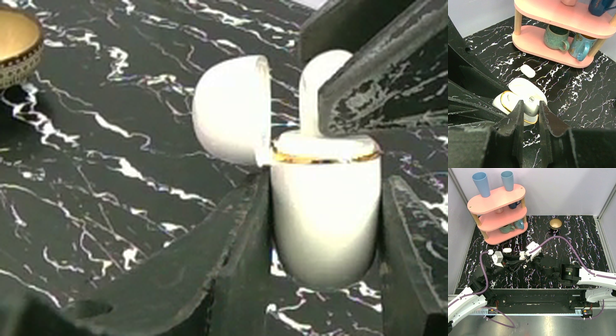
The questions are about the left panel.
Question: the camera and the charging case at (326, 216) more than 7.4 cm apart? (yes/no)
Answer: yes

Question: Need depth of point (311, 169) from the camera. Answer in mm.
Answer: approx. 124 mm

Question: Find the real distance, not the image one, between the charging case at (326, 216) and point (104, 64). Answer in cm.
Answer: approx. 64.0 cm

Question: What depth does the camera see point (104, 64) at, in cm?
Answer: approx. 73.4 cm

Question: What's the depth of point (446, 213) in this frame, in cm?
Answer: approx. 57.5 cm

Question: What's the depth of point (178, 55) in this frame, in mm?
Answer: approx. 756 mm

